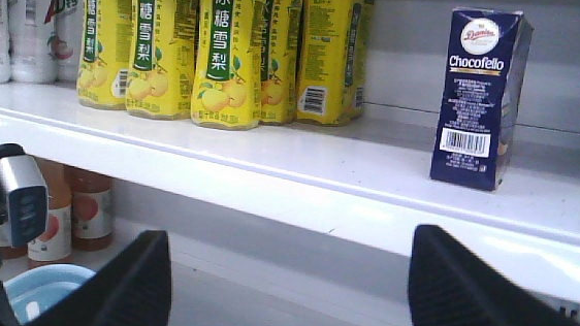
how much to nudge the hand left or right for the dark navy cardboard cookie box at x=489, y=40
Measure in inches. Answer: right 5.0 in
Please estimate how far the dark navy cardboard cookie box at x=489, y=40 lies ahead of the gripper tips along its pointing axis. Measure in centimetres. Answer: approx. 21.8 cm
